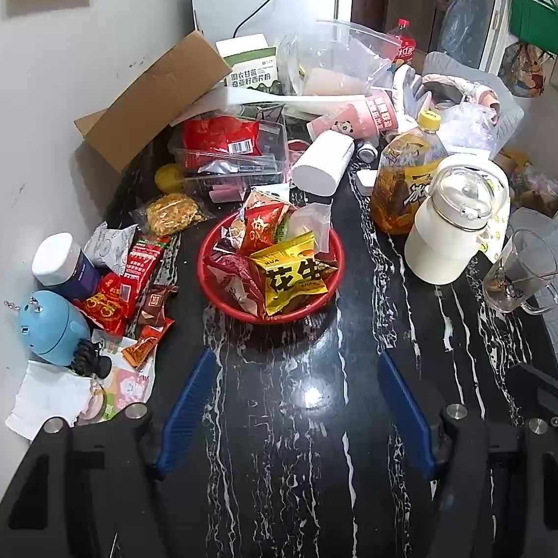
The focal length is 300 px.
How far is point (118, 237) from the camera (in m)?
0.408
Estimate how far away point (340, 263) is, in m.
0.360
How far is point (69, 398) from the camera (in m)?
0.271
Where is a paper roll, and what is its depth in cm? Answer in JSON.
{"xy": [320, 167], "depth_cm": 47.0}
